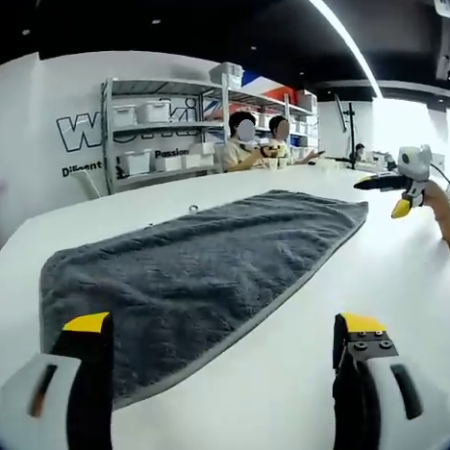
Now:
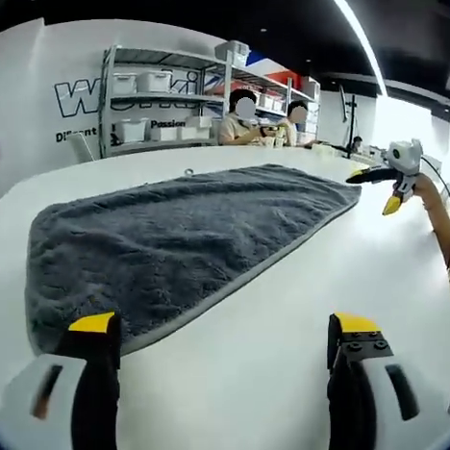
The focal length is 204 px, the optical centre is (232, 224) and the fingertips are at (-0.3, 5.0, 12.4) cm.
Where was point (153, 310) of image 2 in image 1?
[160, 363]
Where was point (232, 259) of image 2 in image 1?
[235, 307]
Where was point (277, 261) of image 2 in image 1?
[282, 303]
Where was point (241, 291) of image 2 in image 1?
[245, 340]
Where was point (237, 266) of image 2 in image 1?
[241, 315]
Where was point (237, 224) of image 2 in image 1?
[241, 267]
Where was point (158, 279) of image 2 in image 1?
[164, 332]
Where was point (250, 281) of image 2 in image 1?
[254, 328]
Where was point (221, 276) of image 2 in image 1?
[224, 327]
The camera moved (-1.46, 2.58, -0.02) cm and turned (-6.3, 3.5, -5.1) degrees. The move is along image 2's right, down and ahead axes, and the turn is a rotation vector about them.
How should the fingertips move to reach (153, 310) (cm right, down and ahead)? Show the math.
In image 1: (160, 363)
Lens distortion: too large to triangulate
Depth ≈ 13.2 cm
Right of the camera ≈ -5.8 cm
Down from the camera ≈ 6.3 cm
From the fingertips = (right, down, depth) - fingertips = (-5.8, 6.3, 13.2) - (-0.3, 5.0, 12.4) = (-5.5, 1.3, 0.8) cm
Would closing now pinch that exact spot? no
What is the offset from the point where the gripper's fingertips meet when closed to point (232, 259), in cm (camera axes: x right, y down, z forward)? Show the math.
In image 1: (235, 307)
Lens distortion: too large to triangulate
Depth ≈ 19.7 cm
Right of the camera = (x - centre x) · depth / focal length = (232 - 232) · 19.7 / 204 = 0.0 cm
Down from the camera = (y - centre y) · depth / focal length = (259 - 224) · 19.7 / 204 = 3.4 cm
From the fingertips = (right, down, depth) - fingertips = (0.0, 3.4, 19.7) - (-0.3, 5.0, 12.4) = (0.3, -1.6, 7.3) cm
Would closing now pinch that exact spot? no
